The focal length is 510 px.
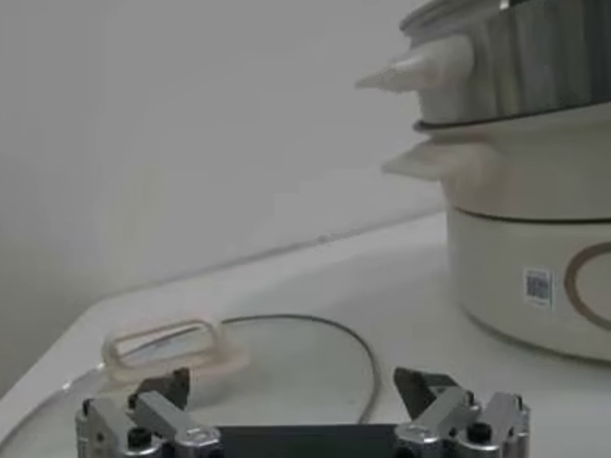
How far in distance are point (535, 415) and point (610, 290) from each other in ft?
0.247

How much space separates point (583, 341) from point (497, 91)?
142 millimetres

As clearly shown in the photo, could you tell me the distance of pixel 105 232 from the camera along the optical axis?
71.1 centimetres

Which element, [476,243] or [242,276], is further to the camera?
[242,276]

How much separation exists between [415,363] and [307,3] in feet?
1.636

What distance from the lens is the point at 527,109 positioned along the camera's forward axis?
0.888ft

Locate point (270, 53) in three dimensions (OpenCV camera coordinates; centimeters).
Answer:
(-4.7, -22.8, 68.0)

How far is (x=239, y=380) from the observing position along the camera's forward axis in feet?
1.251

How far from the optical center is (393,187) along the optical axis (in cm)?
72.9

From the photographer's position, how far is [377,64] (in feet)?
2.278

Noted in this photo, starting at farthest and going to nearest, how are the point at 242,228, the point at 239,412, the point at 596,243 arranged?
the point at 242,228, the point at 239,412, the point at 596,243

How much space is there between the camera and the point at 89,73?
2.186 ft

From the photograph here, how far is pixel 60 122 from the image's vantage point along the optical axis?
675 mm

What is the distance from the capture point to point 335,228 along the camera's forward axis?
73.4 centimetres

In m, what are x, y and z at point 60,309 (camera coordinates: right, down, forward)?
(-0.365, 0.119, 0.727)

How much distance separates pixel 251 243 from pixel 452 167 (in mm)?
463

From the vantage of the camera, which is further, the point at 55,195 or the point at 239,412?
the point at 55,195

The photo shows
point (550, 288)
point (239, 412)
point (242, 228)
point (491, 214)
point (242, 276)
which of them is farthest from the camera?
point (242, 228)

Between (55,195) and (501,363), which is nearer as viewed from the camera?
(501,363)

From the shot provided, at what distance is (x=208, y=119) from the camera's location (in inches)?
27.19

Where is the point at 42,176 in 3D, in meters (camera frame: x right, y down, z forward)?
(-0.365, -0.073, 0.688)

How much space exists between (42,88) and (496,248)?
613 mm

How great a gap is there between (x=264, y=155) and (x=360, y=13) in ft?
0.717
